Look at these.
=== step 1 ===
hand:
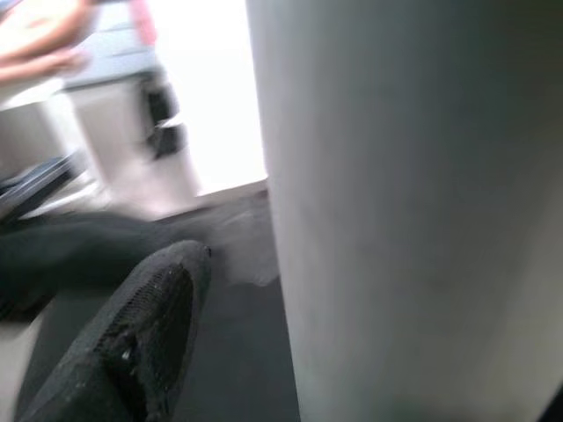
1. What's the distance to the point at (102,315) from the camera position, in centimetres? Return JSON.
{"answer_cm": 6.5}
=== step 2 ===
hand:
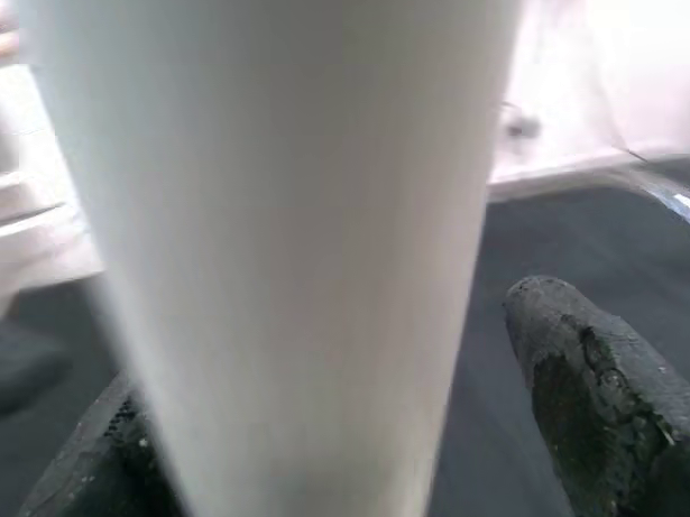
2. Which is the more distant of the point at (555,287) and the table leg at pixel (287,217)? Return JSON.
{"answer": "point at (555,287)"}
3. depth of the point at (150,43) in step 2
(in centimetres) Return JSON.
{"answer_cm": 4.0}
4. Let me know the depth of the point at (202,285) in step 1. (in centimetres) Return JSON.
{"answer_cm": 8.9}
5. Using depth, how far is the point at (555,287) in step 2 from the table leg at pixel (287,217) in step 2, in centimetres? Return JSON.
{"answer_cm": 6.4}
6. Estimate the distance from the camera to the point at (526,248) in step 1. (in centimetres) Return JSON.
{"answer_cm": 4.3}
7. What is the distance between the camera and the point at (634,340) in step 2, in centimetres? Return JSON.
{"answer_cm": 6.7}
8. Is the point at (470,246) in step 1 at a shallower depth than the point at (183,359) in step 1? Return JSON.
{"answer": true}
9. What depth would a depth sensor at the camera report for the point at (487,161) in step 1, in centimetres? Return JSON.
{"answer_cm": 4.0}
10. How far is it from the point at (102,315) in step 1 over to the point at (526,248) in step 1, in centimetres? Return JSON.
{"answer_cm": 6.7}
